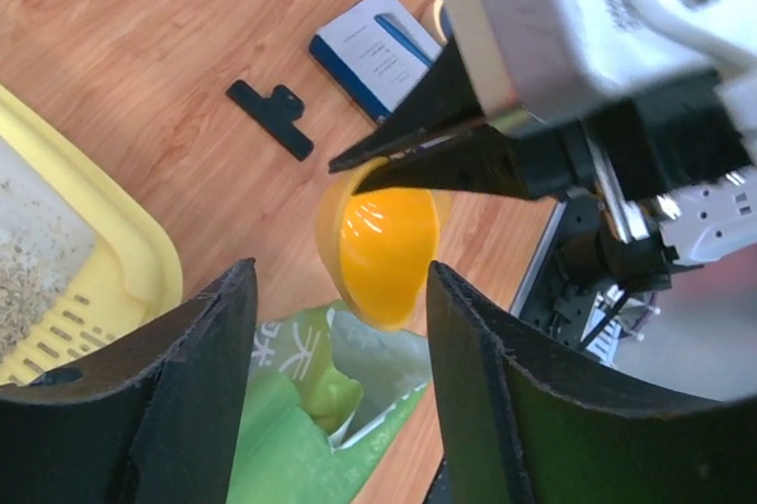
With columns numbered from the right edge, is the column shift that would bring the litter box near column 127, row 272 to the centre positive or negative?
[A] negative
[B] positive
[A] negative
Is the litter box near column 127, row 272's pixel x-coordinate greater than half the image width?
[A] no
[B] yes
[A] no
